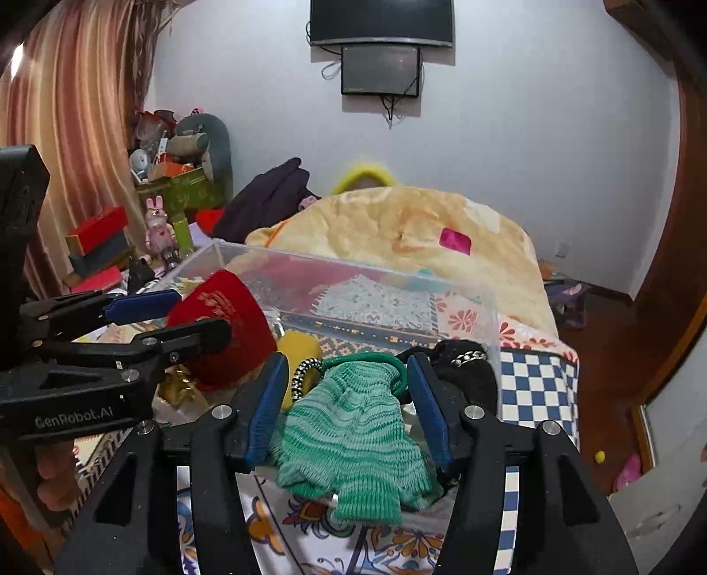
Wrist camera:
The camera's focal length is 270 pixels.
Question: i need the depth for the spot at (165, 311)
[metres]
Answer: 0.160 m.

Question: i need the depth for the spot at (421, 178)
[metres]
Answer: 1.357 m.

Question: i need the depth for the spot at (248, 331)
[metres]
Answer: 0.162 m.

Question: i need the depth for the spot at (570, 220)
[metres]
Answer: 1.191 m.

